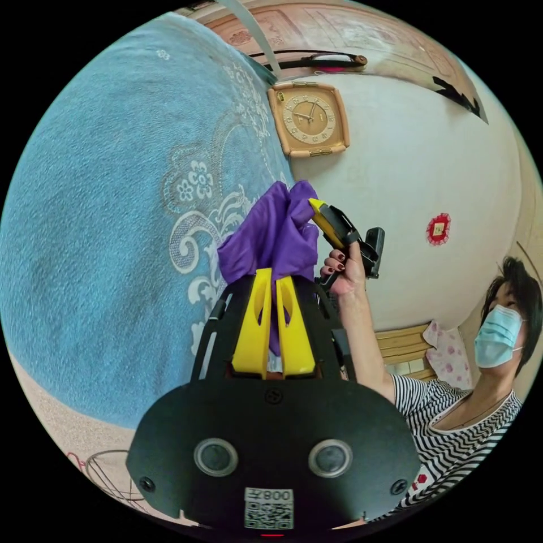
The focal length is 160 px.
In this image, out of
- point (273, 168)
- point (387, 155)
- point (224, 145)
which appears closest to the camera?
point (224, 145)

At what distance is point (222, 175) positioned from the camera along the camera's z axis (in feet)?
0.575

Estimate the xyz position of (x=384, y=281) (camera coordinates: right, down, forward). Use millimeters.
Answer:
(1053, 51, 1288)

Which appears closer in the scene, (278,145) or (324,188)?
(278,145)

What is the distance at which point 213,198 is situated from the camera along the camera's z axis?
159 mm

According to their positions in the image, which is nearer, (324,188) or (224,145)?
(224,145)

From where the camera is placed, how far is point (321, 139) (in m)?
0.611

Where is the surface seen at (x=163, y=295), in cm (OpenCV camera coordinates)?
(-7.7, 1.4, 9.6)

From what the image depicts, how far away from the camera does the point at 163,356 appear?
0.280 feet

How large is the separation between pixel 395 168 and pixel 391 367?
212.9 cm

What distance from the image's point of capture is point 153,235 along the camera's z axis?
89mm

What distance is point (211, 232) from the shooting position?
15.7 centimetres

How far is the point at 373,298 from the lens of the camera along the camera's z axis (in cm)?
147.3

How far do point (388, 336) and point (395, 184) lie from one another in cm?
191.5

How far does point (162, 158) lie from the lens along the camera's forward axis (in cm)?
8.7

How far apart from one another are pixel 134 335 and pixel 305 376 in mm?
97

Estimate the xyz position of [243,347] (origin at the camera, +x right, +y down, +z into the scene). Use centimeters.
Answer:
(-1.4, 3.3, 7.0)

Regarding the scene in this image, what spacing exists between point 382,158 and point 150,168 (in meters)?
1.107

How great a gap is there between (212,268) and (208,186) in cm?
8.9

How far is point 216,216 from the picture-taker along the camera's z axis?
0.166 metres

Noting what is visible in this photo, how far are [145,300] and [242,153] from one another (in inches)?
11.23

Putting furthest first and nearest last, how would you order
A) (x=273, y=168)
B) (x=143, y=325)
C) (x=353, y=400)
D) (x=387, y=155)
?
(x=387, y=155) > (x=273, y=168) > (x=143, y=325) > (x=353, y=400)
